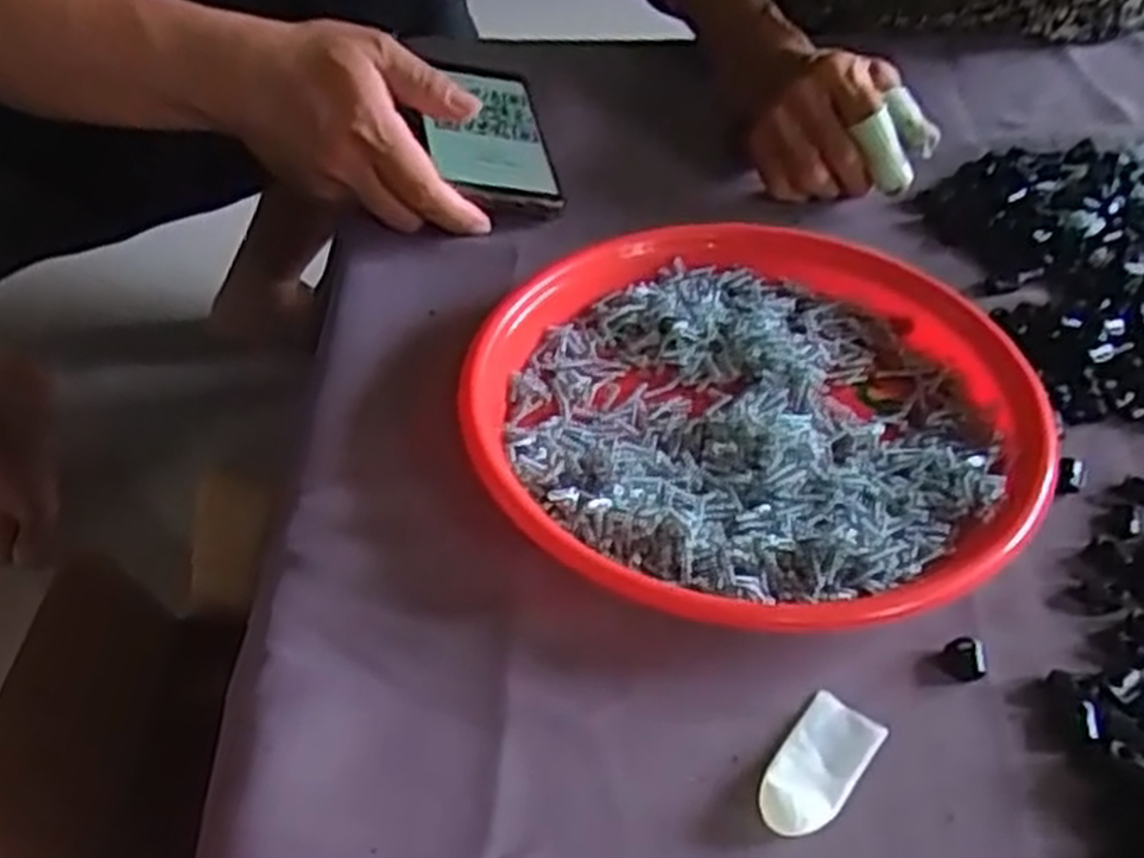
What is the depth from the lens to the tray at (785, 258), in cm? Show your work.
Edge pixels: (457, 424), (1058, 424)
True span across the view ≈ 26.0 cm
Apparent span = 1058 − 457 = 601 px
Focal length ≈ 1070 px
Depth = focal length × true span / apparent span = 1070 × 26.0 / 601 = 46.3 cm
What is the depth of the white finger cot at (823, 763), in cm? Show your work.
Edge pixels: (853, 709), (775, 833)
True span across the view ≈ 4.9 cm
Apparent span = √((853 − 775)² + (833 − 709)²) = 146 px
Depth = focal length × true span / apparent span = 1070 × 4.9 / 146 = 35.9 cm
